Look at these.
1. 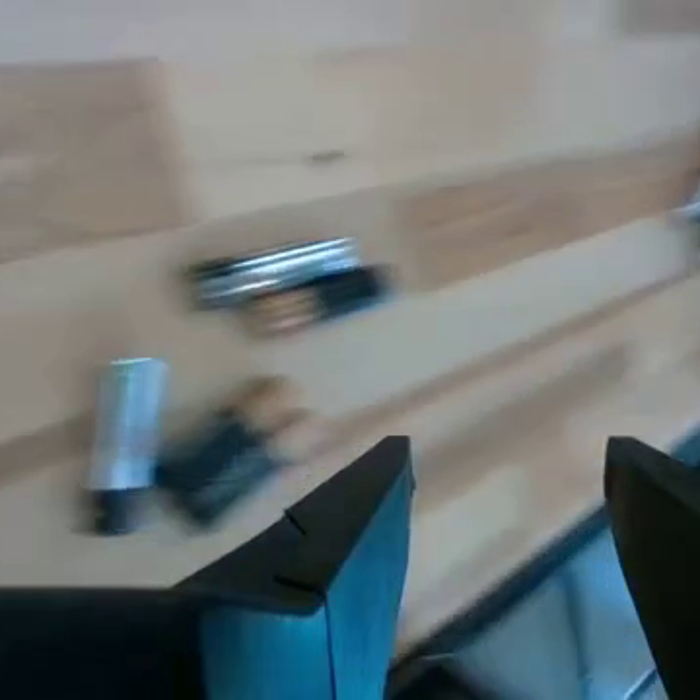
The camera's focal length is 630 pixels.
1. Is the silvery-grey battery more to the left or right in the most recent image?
left
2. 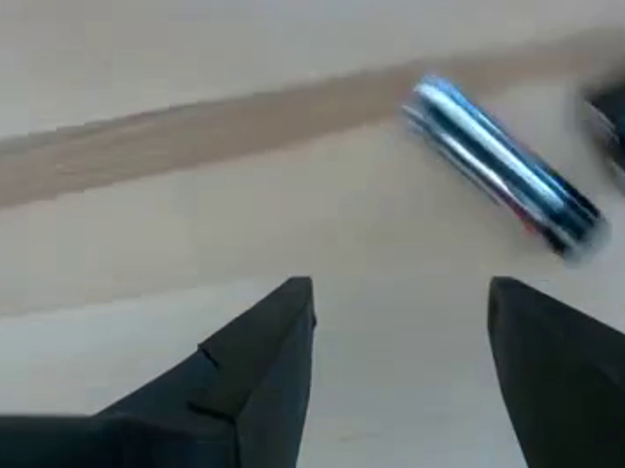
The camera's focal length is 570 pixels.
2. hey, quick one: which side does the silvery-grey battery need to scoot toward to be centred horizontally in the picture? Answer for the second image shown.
left
